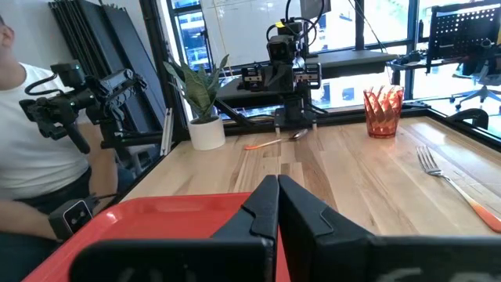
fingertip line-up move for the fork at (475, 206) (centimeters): 29.4 right / 15.1 down
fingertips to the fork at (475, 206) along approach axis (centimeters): 20.2
